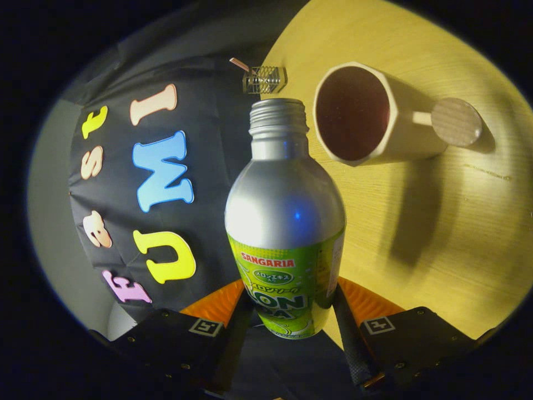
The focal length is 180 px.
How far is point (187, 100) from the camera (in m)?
0.556
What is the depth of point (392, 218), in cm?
20.9
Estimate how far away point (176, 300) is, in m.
0.678
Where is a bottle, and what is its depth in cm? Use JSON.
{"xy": [283, 203], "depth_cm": 7.4}
